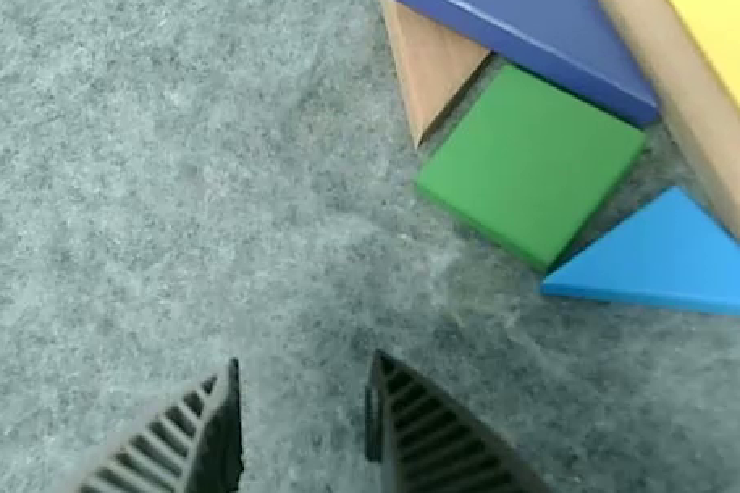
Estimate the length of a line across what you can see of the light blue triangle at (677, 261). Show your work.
Actual span ≈ 2.2 cm
Endpoints: (672, 308), (685, 192)
Span in pixels = √((685 − 672)² + (308 − 192)²) = 117 px
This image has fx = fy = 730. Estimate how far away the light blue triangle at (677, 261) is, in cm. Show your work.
Distance from the camera = focal length × actual span / span in pixels = 730 × 2.2 / 117 = 13.7 cm
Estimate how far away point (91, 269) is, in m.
0.17
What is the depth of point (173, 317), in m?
0.17
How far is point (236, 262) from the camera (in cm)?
16.6
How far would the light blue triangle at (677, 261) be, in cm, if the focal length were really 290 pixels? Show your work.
Distance from the camera = focal length × actual span / span in pixels = 290 × 2.2 / 117 = 5.5 cm
